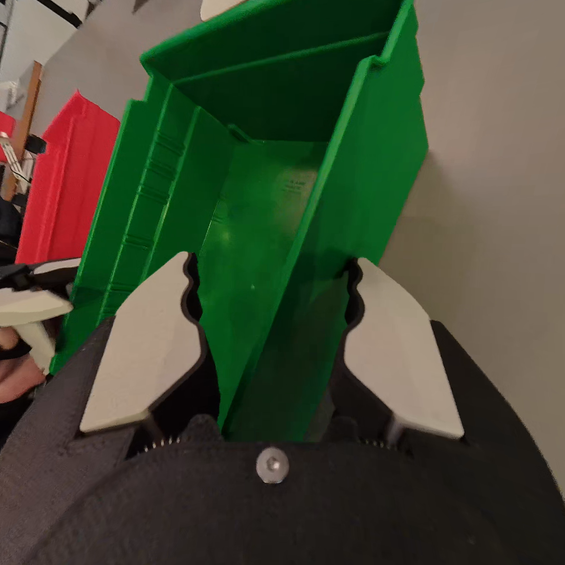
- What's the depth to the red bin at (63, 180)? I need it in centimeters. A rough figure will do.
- It's 33 cm away.
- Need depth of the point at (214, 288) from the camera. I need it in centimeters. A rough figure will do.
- Looks like 27 cm.
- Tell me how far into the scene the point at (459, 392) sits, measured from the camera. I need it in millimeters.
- Somewhere near 70 mm.
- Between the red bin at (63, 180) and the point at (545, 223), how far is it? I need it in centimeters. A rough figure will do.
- I get 46 cm.
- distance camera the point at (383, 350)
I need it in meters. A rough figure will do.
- Roughly 0.08 m.
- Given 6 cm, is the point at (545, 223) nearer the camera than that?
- no
